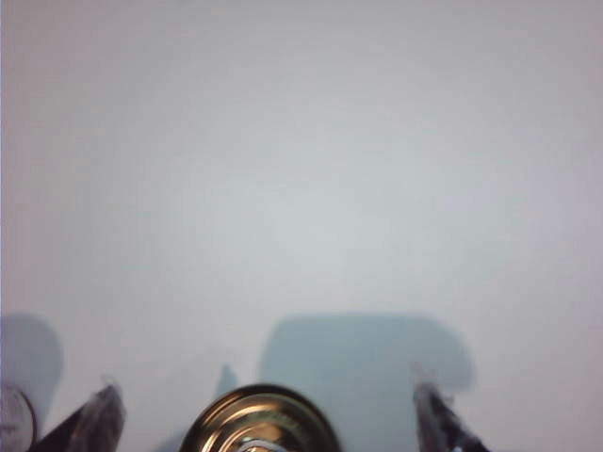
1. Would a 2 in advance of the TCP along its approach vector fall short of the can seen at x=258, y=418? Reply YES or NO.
NO.
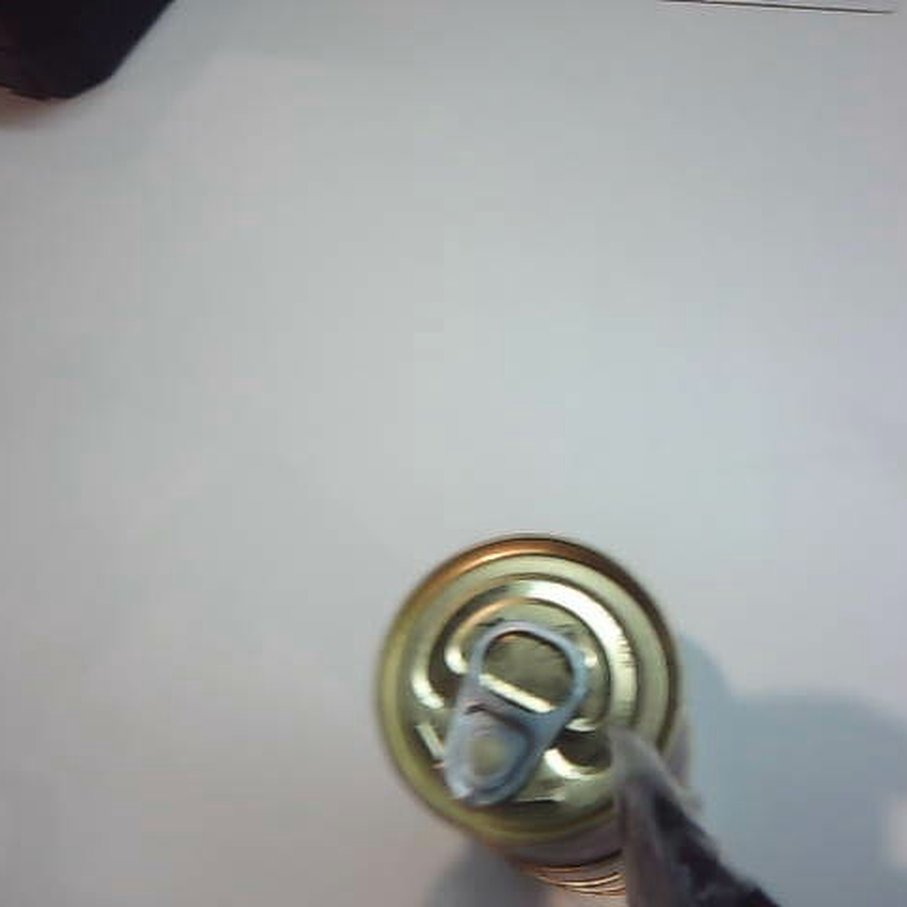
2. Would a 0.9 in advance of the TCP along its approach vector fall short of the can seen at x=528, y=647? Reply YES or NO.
YES.
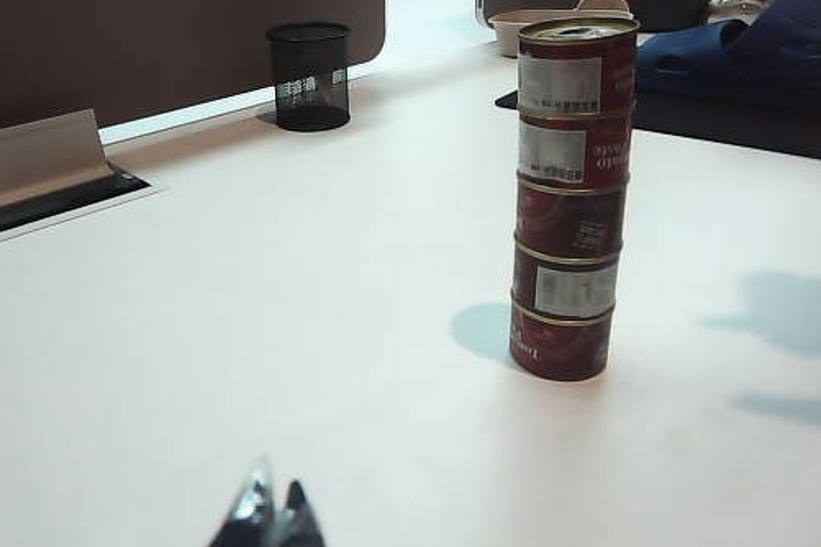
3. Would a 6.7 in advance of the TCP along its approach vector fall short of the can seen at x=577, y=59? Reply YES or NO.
YES.
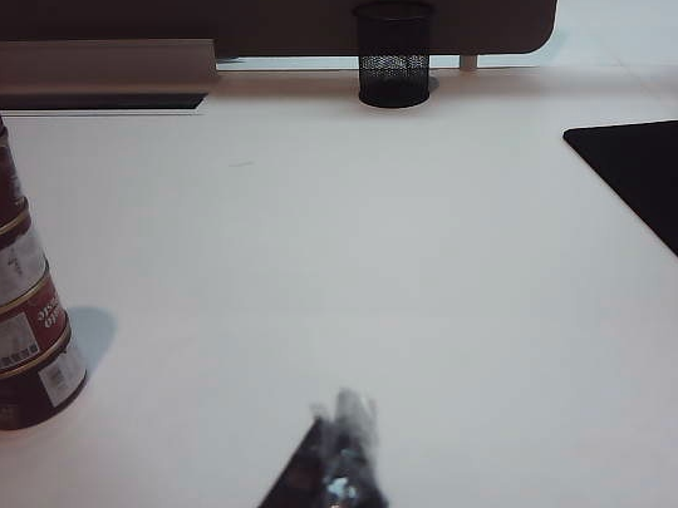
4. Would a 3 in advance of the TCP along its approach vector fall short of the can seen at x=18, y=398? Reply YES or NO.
YES.
